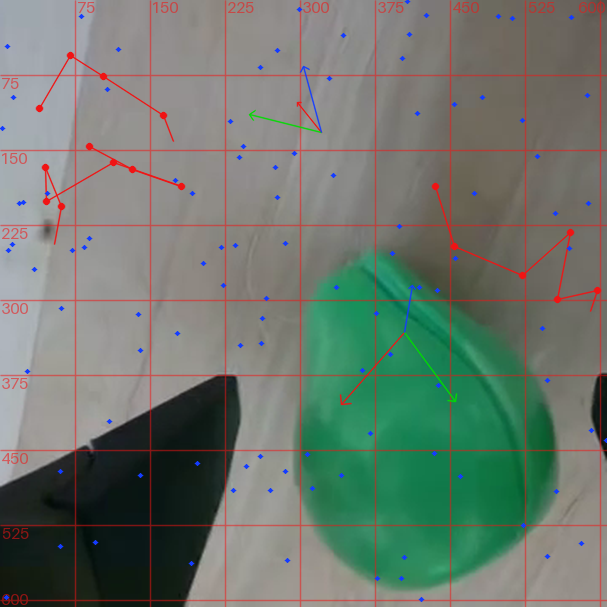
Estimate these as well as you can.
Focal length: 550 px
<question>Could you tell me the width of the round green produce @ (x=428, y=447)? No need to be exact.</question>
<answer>5cm</answer>
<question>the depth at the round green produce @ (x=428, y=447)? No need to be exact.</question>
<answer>9cm</answer>
